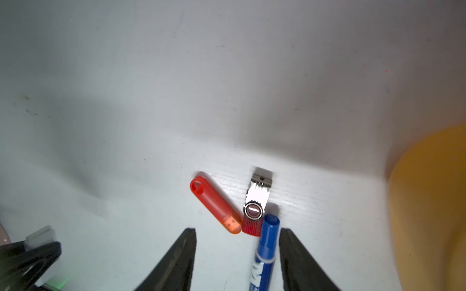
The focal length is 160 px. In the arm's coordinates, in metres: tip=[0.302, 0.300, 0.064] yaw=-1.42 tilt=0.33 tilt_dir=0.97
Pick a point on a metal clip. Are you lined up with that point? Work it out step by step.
Metal clip: pixel (257, 201)
Where the gripper would land: (247, 191)
Gap right in the picture ≈ 0.009 m
Gap up in the picture ≈ -0.006 m
Picture right, in the arm's axes = (cos(yaw), sin(yaw)) = (cos(-1.42), sin(-1.42)) = (0.150, -0.989)
Picture up, in the arm's axes = (-sin(yaw), cos(yaw)) = (0.989, 0.150)
Move = gap right · picture right + gap up · picture up = 0.009 · (0.150, -0.989) + (-0.006) · (0.989, 0.150) = (-0.005, -0.010) m
Goal = tip + move = (0.302, 0.300) + (-0.005, -0.010) = (0.297, 0.290) m
Distance to move = √((-0.005)² + (-0.010)²) = 0.011 m
Lined up (within 0.02 m)? 0.011 < 0.02, so yes
